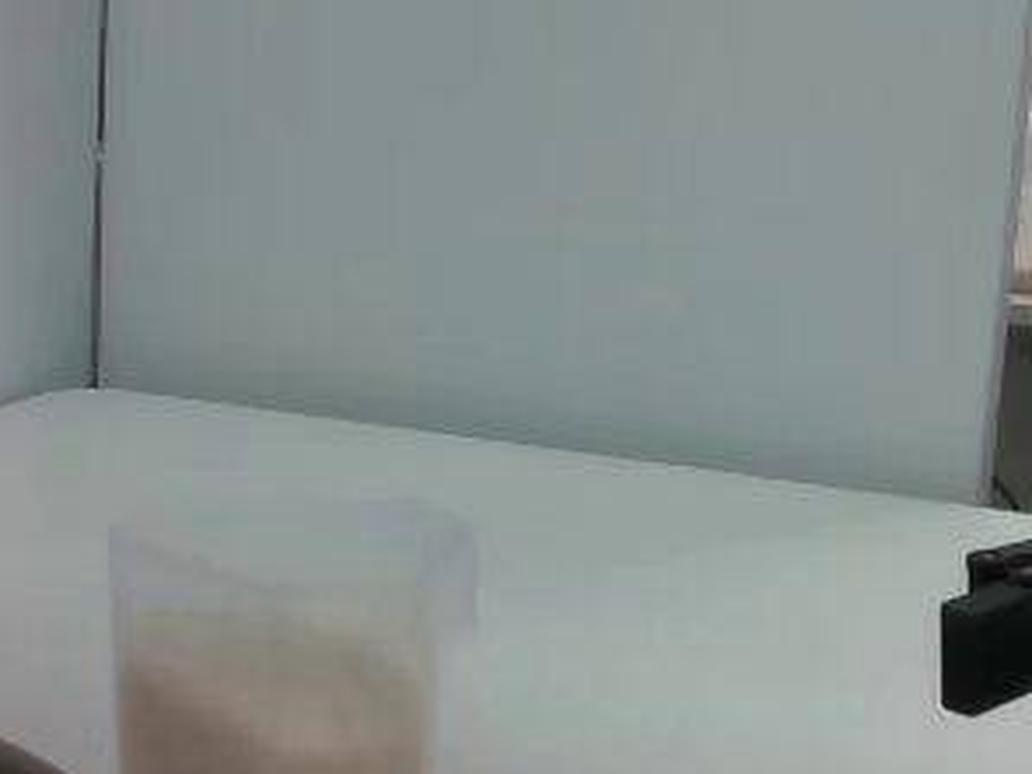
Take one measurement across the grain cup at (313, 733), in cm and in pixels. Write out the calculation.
Actual size ≈ 6.2 cm
Edges: (120, 733), (432, 733)
Apparent size = 432 − 120 = 312 px
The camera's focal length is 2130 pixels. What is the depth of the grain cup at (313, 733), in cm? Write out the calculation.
Depth = focal length × actual size ÷ apparent size = 2130 × 6.2 ÷ 312 = 42.3 cm
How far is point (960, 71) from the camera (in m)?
0.80
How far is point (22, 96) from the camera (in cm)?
89.7
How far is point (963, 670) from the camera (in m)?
0.36
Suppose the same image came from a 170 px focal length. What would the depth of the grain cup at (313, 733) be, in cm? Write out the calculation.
Depth = focal length × actual size ÷ apparent size = 170 × 6.2 ÷ 312 = 3.4 cm
